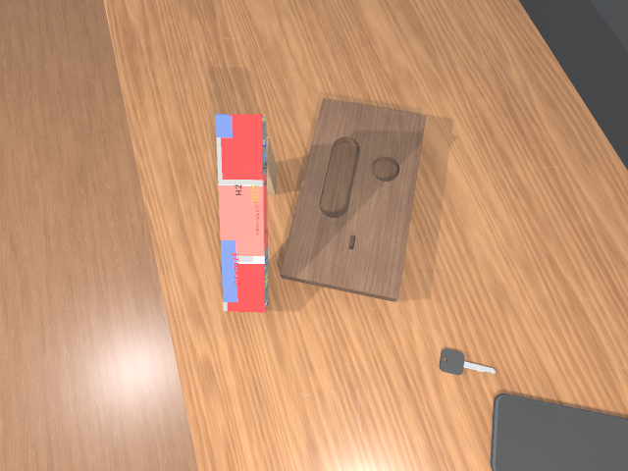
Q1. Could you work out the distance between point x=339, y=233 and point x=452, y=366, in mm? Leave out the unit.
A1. 174

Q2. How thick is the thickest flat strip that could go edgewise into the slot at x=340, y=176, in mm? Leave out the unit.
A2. 32

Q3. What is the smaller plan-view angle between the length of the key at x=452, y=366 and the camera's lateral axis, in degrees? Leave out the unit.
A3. 13

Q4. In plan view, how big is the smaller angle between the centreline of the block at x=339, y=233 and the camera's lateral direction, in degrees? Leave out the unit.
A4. 78

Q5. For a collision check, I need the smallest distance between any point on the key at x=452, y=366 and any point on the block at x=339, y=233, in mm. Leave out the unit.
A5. 66

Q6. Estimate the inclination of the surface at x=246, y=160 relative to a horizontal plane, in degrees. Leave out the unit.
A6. 30

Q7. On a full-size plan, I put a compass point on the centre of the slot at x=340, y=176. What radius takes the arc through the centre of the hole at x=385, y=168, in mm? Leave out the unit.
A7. 51

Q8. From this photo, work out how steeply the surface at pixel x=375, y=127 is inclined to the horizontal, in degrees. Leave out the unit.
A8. 0

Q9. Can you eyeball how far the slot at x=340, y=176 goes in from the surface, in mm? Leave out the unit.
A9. 13

